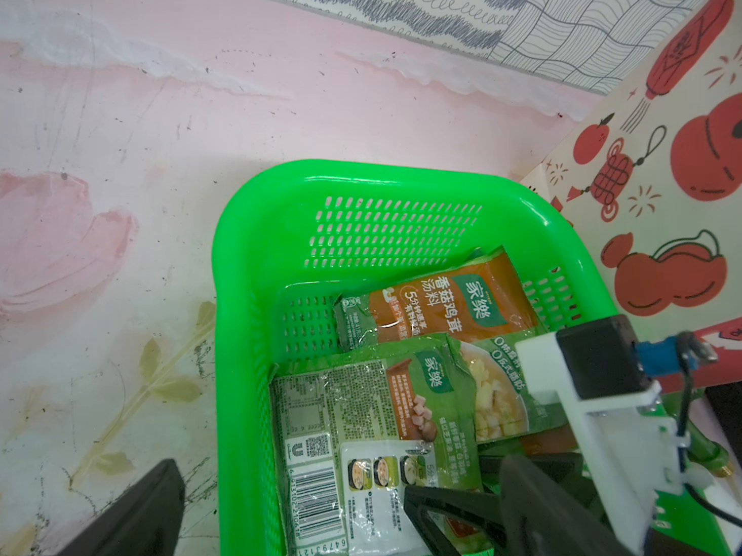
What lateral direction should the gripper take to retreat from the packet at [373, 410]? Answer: left
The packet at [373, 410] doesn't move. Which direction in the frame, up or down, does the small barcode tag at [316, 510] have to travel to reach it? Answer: up
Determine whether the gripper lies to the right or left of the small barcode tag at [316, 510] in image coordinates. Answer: right
